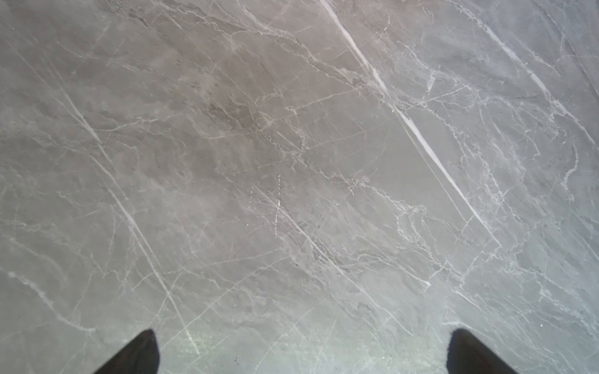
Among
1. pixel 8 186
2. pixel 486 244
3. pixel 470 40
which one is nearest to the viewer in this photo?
pixel 8 186

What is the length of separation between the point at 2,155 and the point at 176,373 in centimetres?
17.4

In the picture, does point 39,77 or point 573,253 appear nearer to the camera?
point 39,77

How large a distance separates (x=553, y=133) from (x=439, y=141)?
0.112 m

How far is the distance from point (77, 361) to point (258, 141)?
0.173 meters

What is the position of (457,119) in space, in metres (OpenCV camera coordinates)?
(0.133, -0.054, 0.245)

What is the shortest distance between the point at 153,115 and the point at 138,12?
0.075m

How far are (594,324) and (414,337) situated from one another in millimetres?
158

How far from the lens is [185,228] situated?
8.12 inches

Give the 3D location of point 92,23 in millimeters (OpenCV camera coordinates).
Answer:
(-149, -110, 214)

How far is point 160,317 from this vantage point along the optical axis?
7.79 inches

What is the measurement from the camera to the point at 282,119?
22.4 cm

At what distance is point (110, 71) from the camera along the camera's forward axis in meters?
0.211

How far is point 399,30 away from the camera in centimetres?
24.8

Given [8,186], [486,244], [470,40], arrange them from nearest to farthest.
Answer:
[8,186], [486,244], [470,40]

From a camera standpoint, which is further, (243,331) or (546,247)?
(546,247)

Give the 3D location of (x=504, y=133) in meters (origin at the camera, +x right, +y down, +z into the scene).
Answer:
(0.176, -0.043, 0.250)

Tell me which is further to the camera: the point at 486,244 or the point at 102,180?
the point at 486,244

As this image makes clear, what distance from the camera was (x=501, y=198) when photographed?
24.2 cm

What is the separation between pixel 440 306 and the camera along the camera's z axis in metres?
0.224

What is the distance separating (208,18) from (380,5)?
14.3 centimetres

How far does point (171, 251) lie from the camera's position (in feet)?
0.667

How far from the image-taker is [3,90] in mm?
201
